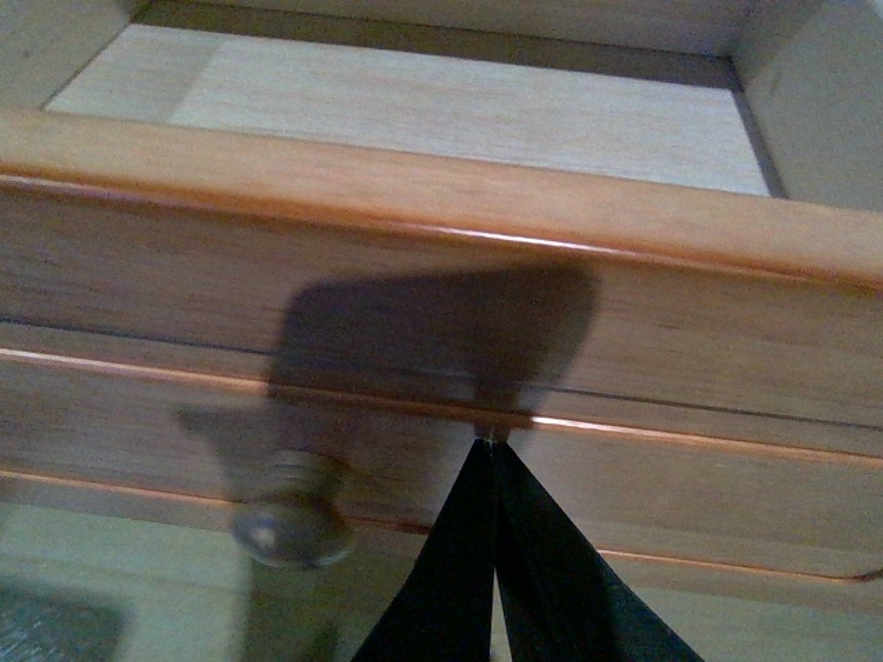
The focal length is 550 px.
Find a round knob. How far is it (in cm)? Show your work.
Position in the image: (291, 524)
Opposite edges: (292, 450), (292, 567)
Apparent size = 567 − 450 = 117 px
Real size ≈ 2.2 cm
Distance from the camera = focal length × real size / apparent size = 550 × 2.2 / 117 = 10.3 cm
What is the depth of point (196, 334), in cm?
7.9
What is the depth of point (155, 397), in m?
0.097
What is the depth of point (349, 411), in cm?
9.4
